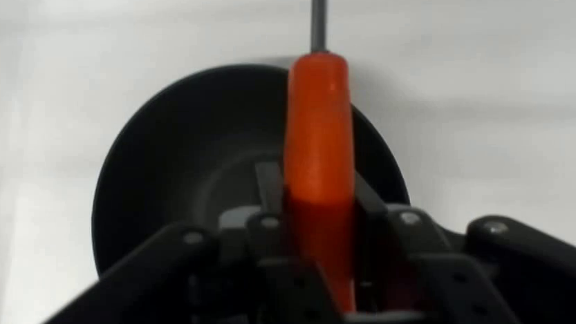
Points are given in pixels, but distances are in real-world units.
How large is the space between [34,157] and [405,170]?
310mm

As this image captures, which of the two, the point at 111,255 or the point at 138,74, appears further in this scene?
the point at 138,74

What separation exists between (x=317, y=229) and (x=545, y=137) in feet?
0.81

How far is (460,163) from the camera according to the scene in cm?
34.3

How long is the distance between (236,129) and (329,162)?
19.7cm

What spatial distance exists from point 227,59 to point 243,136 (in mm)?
85

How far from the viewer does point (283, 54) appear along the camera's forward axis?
38.5cm

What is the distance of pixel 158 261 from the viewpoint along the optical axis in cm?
10.5

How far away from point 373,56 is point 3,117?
1.077 ft

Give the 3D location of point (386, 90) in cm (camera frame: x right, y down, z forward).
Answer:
(6.7, -4.9, 36.3)

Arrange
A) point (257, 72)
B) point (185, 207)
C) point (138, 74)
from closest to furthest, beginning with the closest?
point (257, 72)
point (185, 207)
point (138, 74)

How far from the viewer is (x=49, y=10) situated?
0.45 metres

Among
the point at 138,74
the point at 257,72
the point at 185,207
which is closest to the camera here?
the point at 257,72

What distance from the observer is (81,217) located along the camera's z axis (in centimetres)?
40.8

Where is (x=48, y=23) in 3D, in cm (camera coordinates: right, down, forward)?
(-21.6, -12.5, 44.3)

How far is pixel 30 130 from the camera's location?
0.43 m

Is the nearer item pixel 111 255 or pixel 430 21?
pixel 111 255

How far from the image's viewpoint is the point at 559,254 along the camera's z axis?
0.12 m

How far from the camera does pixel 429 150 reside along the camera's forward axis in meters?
0.35

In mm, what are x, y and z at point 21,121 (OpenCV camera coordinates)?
(-239, -36, 436)

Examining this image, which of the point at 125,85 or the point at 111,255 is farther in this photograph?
the point at 125,85

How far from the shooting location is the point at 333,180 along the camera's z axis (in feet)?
0.47
